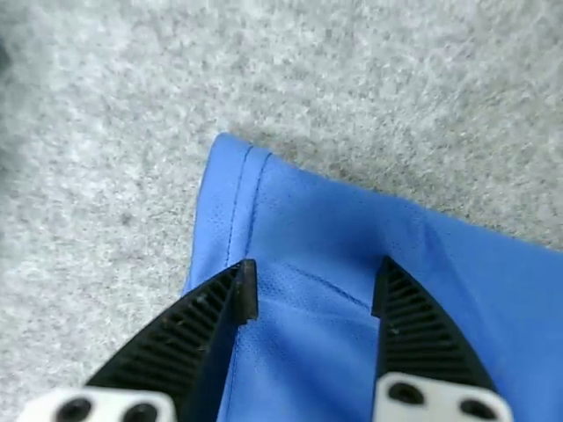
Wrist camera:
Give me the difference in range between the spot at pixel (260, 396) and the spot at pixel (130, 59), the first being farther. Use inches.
Estimated 1.7 inches.

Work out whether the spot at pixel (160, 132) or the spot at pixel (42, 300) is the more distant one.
The spot at pixel (42, 300) sits farther back.

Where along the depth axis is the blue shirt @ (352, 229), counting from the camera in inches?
The depth is 5.2 inches.

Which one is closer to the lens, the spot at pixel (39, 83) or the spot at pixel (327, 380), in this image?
The spot at pixel (39, 83) is the nearer one.

